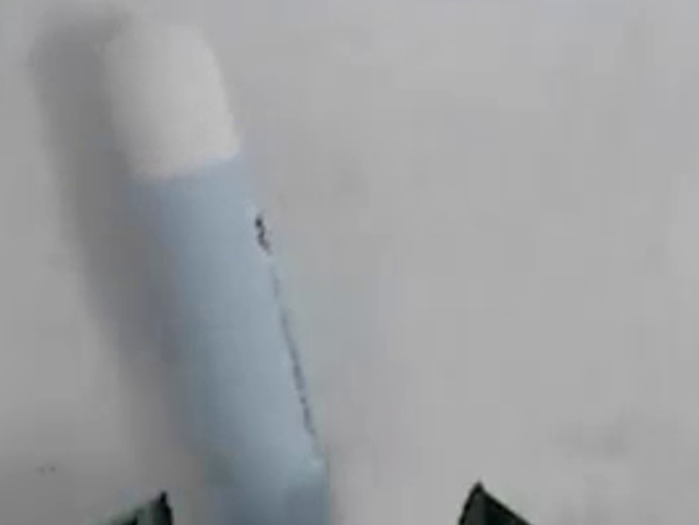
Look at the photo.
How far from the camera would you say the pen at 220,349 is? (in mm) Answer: About 145 millimetres
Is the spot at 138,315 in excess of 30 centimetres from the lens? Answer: Nope
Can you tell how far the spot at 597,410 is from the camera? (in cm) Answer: About 16.2 centimetres
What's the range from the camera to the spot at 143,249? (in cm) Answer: About 14.3 centimetres
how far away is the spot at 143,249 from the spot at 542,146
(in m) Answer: About 0.052 metres
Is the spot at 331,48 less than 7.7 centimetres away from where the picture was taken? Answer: Nope
